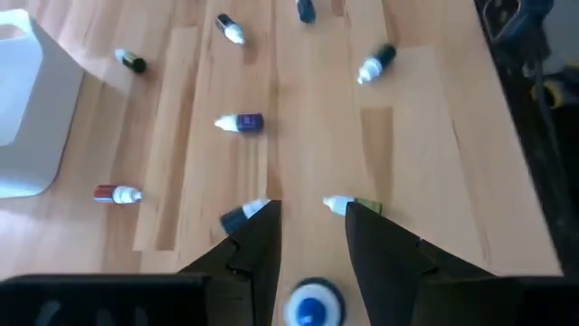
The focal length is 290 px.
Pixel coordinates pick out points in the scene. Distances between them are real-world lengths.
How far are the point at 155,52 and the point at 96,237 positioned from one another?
9.14 inches

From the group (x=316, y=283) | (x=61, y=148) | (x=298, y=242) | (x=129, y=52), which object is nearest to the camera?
(x=316, y=283)

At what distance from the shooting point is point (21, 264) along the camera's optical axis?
0.973ft

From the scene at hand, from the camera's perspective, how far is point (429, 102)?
0.281 meters

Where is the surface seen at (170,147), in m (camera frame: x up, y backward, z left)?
(0.020, -0.316, 0.131)

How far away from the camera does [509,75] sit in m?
0.269

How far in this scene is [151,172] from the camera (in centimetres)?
30.9

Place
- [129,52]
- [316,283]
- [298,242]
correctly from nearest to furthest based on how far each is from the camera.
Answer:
1. [316,283]
2. [298,242]
3. [129,52]

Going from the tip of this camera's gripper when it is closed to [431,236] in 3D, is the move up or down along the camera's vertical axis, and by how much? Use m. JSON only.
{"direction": "down", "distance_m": 0.039}

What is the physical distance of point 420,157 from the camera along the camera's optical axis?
265mm

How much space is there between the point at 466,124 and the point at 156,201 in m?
0.308

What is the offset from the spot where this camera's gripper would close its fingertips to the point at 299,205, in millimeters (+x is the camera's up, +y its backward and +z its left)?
(-17, -159, 3)

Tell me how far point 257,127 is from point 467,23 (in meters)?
0.246

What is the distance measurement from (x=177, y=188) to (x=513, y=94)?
0.332m

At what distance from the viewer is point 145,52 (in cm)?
37.3

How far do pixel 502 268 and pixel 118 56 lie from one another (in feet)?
1.491

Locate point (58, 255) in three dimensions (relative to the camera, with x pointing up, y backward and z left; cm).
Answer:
(-9.1, -29.3, 23.6)

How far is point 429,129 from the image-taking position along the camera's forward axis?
0.892ft

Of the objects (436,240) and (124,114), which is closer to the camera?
(436,240)

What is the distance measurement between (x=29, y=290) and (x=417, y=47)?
1.134 ft

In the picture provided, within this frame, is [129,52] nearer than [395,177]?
No

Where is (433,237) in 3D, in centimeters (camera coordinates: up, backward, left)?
(-5.9, -23.9, -11.7)

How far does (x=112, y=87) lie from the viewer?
0.362m

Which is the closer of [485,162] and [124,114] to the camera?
[485,162]

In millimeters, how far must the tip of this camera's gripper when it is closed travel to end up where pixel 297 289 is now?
151

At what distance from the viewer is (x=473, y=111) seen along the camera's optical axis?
0.887ft

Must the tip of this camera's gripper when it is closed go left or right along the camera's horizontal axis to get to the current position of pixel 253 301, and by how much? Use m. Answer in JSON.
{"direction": "left", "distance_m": 0.017}
